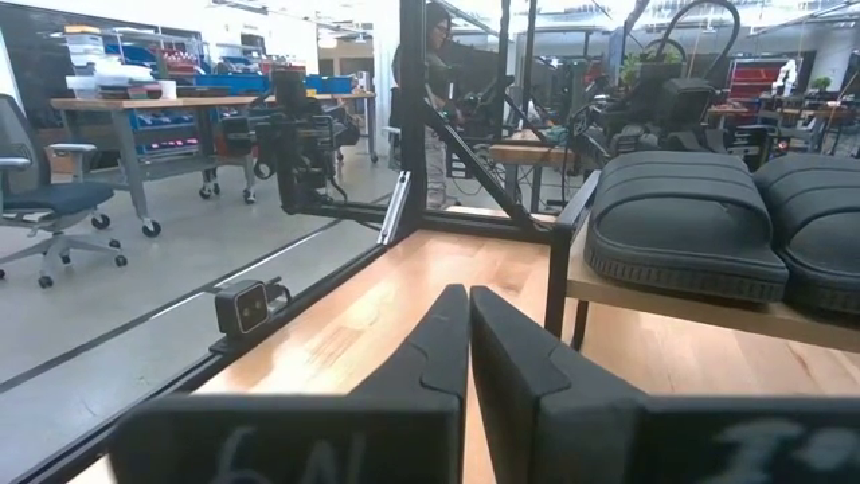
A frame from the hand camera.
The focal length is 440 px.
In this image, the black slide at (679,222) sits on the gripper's right.
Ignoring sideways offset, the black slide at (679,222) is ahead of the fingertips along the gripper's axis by 12.8 centimetres.
